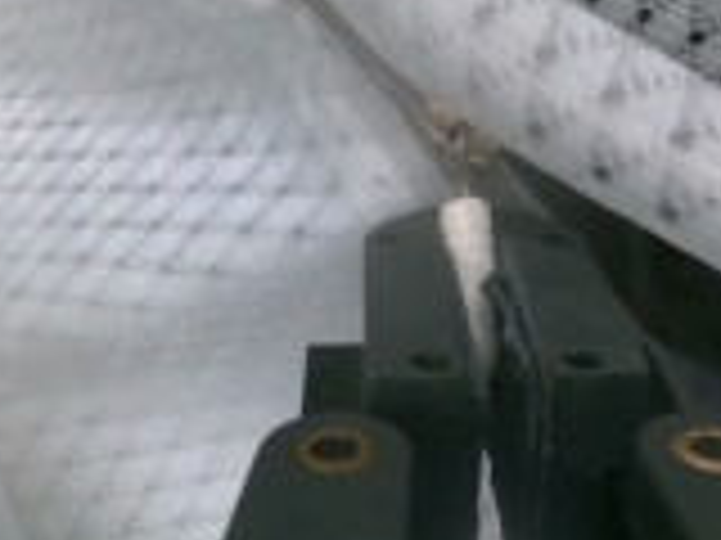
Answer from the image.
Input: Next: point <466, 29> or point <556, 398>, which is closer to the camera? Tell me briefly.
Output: Comparing how far point <466, 29> and point <556, 398> are from the camera, the nearer is point <556, 398>.
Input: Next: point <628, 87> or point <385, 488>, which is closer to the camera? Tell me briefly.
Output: Comparing how far point <628, 87> and point <385, 488> are from the camera, the nearer is point <385, 488>.
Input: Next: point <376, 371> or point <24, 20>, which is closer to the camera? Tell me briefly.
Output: Comparing how far point <376, 371> and point <24, 20> are from the camera, the nearer is point <376, 371>.
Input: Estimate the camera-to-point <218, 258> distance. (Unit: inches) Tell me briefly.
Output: Point <218, 258> has a depth from the camera of 5.8 in.
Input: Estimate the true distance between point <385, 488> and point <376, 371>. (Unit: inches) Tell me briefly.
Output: A straight line from point <385, 488> to point <376, 371> would be 0.6 in long.
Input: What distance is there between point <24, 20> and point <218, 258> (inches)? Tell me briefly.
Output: Straight-line distance, point <24, 20> to point <218, 258>: 2.4 in.
